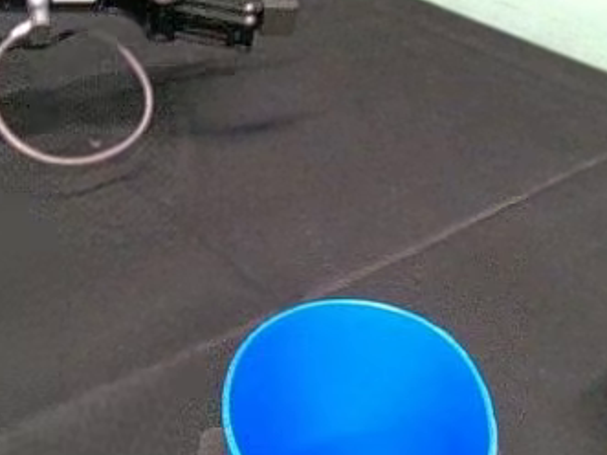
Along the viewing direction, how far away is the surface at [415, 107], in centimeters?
I'd say 48.2 centimeters.

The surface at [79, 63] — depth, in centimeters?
The depth is 52.7 centimeters.

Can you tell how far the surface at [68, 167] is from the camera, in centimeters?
Depth: 40.7 centimeters.

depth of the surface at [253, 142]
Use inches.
About 17.2 inches.

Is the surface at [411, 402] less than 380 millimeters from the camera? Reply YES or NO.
YES

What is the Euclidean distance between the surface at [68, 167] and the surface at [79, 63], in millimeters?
It comes to 151 millimeters.

